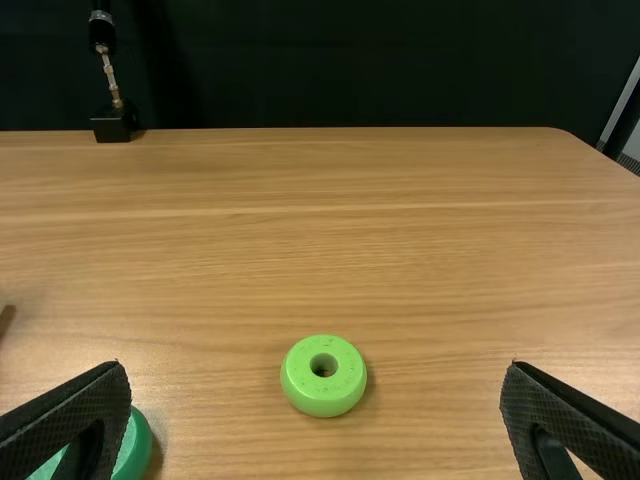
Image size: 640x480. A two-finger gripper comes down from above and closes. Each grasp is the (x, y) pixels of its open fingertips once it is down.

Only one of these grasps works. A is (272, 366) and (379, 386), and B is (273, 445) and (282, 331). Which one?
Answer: A

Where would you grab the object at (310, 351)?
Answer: [[265, 376], [381, 386]]

